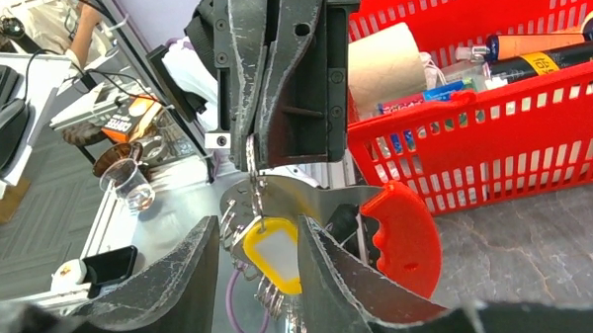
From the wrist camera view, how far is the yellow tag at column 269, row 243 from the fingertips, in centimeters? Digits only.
3
